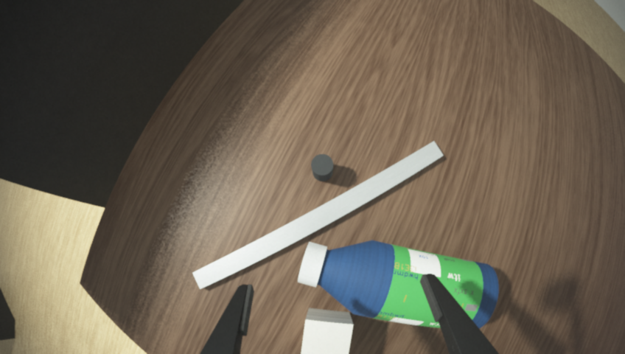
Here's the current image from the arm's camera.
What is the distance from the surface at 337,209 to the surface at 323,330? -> about 0.094 meters
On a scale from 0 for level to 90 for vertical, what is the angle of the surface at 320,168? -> about 0°
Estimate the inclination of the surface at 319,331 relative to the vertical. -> about 90°
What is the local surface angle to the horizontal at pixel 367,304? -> about 32°
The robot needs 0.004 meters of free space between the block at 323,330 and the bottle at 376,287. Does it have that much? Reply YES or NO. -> YES
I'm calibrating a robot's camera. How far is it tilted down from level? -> about 75°
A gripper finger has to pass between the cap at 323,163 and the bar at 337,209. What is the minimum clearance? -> about 0.017 meters
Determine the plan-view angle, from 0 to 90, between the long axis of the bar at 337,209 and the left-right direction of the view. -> about 28°
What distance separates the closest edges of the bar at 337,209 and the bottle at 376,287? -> about 0.014 meters
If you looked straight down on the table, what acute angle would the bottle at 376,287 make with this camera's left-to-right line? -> about 15°
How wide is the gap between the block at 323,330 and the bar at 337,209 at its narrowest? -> about 0.053 meters
